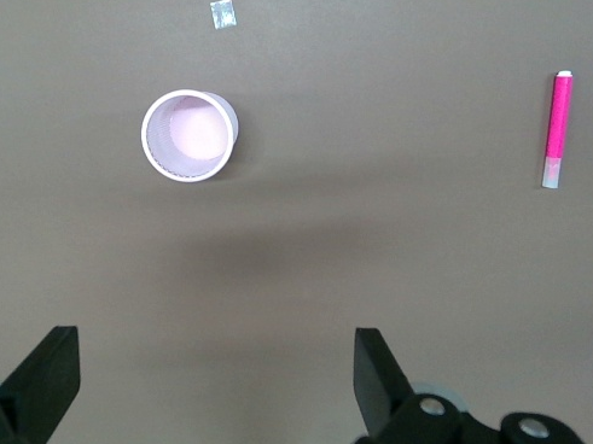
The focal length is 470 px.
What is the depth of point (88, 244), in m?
0.58
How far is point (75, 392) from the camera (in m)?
0.15
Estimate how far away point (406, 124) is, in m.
0.54
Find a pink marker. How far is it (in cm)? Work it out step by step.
Position in the image: (562, 91)
Opposite edges: (550, 188), (564, 71)
Size in the image = sqrt((564 - 550)^2 + (188 - 71)^2) = 118 px
Physical size ≈ 13.1 cm
Depth = focal length * physical size / size in the image = 470 * 13.1 / 118 = 52.2 cm
